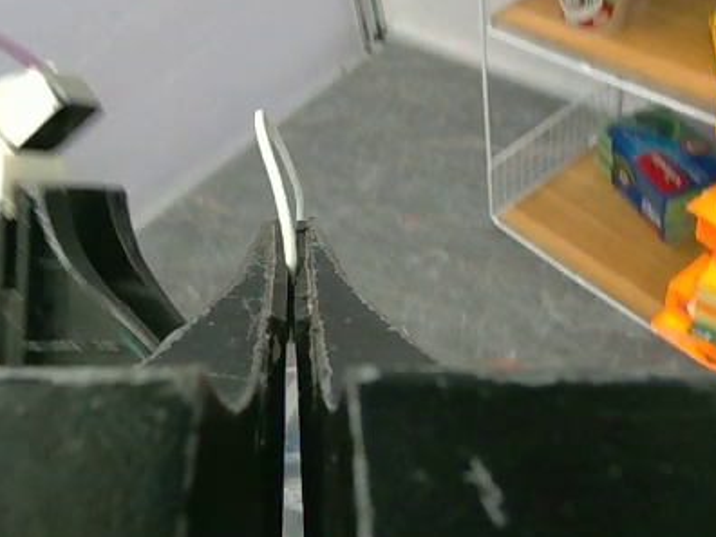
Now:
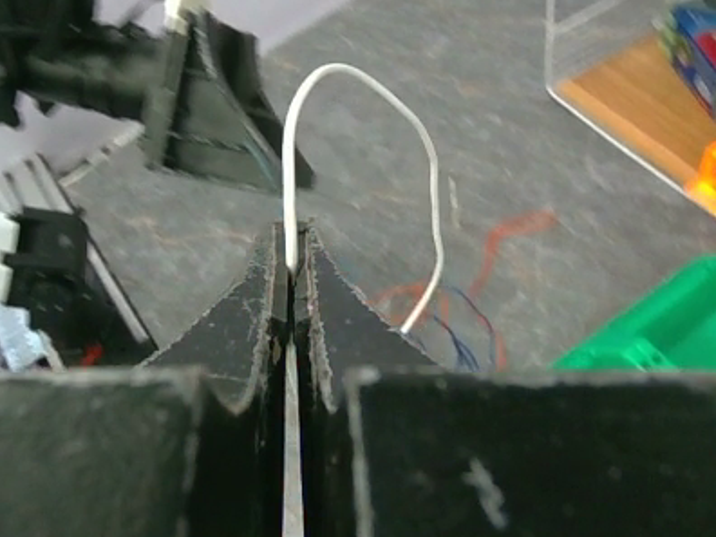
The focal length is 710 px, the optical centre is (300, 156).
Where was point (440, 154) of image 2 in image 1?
[388, 300]
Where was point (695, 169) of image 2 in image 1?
[659, 302]
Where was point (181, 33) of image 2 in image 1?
moved
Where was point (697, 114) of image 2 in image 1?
[647, 237]
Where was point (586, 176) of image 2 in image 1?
[546, 314]
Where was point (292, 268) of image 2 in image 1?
moved
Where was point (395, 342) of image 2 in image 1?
on the gripper
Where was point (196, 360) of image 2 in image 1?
on the gripper
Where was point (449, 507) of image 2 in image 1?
on the gripper
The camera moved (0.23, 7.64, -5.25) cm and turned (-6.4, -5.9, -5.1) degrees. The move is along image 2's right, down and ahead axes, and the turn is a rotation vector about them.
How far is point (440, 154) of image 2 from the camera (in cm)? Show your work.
Match in image 1: (388, 300)
Lens distortion: small
Without the rotation = (388, 300) rotated by (6.4, 5.9, 5.1) degrees = (452, 231)
Shift in y = 231 - 154 = 77 px
Pixels from centre = 231 - 156 = 75 px
Depth = (focal length · move down - pixels from centre · move ahead) / shift = (710 · 7.64 - 75 · (-5.25)) / 77 = (5424.4 - (-393.75)) / 77 = 5818.15 / 77 = 75.6 cm
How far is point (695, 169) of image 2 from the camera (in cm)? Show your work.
Match in image 1: (659, 302)
Lens distortion: small
Without the rotation = (659, 302) rotated by (6.4, 5.9, 5.1) degrees = (736, 263)
Shift in y = 263 - 169 = 94 px
Pixels from centre = 263 - 156 = 107 px
Depth = (focal length · move down - pixels from centre · move ahead) / shift = (710 · 7.64 - 107 · (-5.25)) / 94 = (5424.4 - (-561.75)) / 94 = 5986.15 / 94 = 63.7 cm
